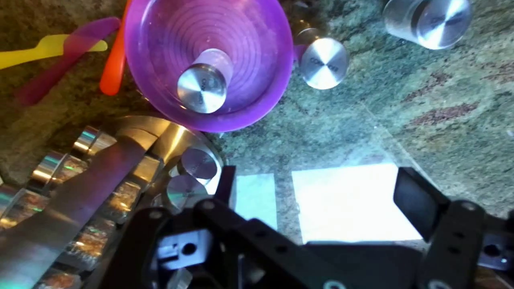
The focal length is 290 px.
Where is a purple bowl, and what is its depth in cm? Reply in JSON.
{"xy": [175, 28], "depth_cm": 33.3}
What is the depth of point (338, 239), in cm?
48.4
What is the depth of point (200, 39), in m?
0.336
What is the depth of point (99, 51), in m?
0.346
